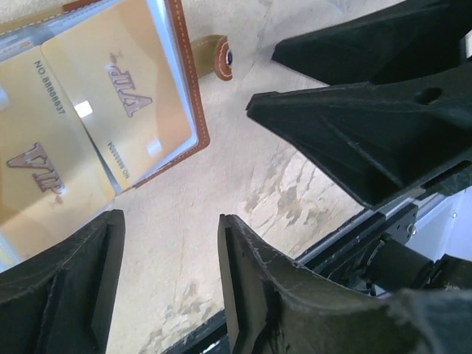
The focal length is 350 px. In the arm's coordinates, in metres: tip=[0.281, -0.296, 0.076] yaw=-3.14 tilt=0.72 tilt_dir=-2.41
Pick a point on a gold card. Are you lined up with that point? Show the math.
Gold card: pixel (106, 57)
Going straight down, the gripper lands at: (124, 179)
Gap right in the picture ~ -0.005 m
Gap up in the picture ~ 0.062 m
Picture right, in the arm's axes = (cos(yaw), sin(yaw)) = (cos(-3.14), sin(-3.14)) = (-1.000, -0.002)
Picture up, in the arm's axes = (-sin(yaw), cos(yaw)) = (0.002, -1.000)
Move = gap right * picture right + gap up * picture up = -0.005 * (-1.000, -0.002) + 0.062 * (0.002, -1.000) = (0.005, -0.062) m
New position = tip + move = (0.281, -0.296) + (0.005, -0.062) = (0.286, -0.358) m
Length of the move = sqrt(0.005**2 + (-0.062)**2) = 0.062 m
Lined up (within 0.02 m)? 0.062 >= 0.02, so no
